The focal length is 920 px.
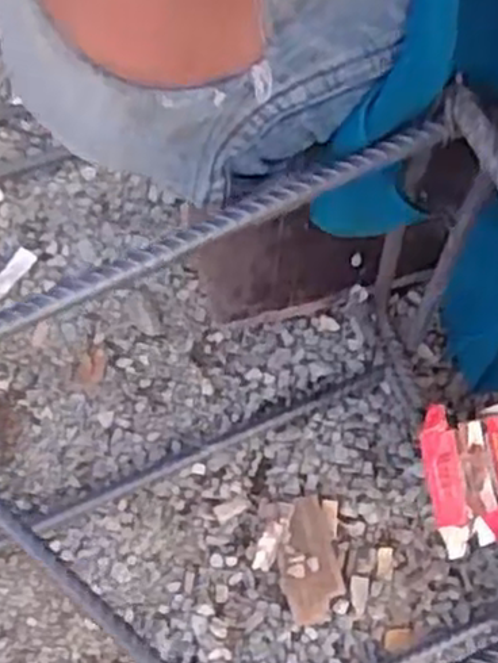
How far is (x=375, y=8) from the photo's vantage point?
35.9 cm

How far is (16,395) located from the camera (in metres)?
0.617

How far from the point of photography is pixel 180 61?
0.332 meters

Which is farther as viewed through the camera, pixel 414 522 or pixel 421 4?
pixel 414 522

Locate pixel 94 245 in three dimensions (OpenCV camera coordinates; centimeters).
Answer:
(-11.1, -6.1, 66.5)

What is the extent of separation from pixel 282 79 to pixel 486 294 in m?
0.319

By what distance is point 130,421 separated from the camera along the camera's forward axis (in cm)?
61.4

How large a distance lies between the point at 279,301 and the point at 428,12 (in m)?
0.281

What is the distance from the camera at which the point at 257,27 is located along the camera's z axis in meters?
0.336

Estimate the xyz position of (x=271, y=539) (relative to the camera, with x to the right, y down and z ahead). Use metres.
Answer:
(0.014, 0.133, 0.579)

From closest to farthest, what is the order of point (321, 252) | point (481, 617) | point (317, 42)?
point (317, 42) → point (481, 617) → point (321, 252)

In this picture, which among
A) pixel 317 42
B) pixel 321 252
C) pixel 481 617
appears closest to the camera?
pixel 317 42

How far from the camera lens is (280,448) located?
611mm

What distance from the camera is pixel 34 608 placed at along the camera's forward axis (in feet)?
1.838

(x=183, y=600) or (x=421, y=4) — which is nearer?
(x=421, y=4)

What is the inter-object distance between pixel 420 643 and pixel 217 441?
18.3 cm

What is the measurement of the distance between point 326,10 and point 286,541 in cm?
33.8

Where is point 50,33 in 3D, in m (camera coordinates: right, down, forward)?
(-0.070, -0.104, 0.335)

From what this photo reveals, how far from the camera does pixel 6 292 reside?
64.4 cm

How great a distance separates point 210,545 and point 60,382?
151 millimetres

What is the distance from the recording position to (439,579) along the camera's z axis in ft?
1.910

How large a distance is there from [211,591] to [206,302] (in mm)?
199

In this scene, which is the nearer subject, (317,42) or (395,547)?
(317,42)
